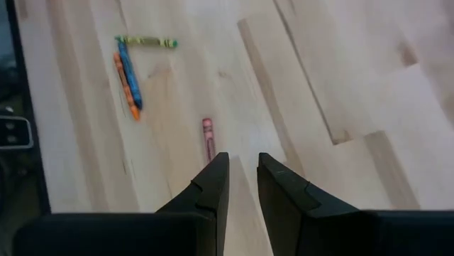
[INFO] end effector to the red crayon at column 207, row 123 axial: 0.13 m
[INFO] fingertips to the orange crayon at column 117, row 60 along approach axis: 0.20 m
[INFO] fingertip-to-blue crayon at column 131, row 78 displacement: 0.12 m left, 0.01 m up, 0.18 m forward
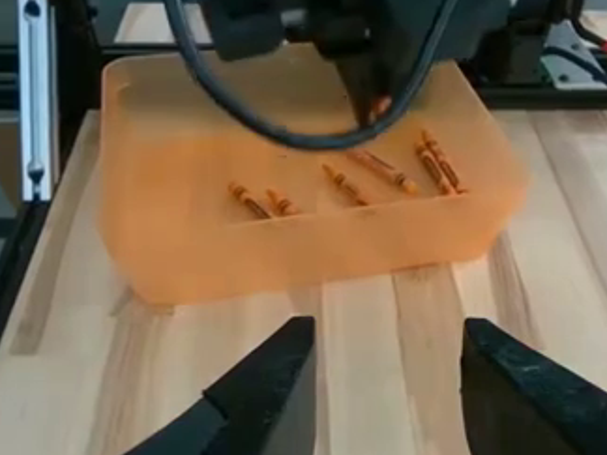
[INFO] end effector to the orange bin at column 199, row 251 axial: 0.22 m
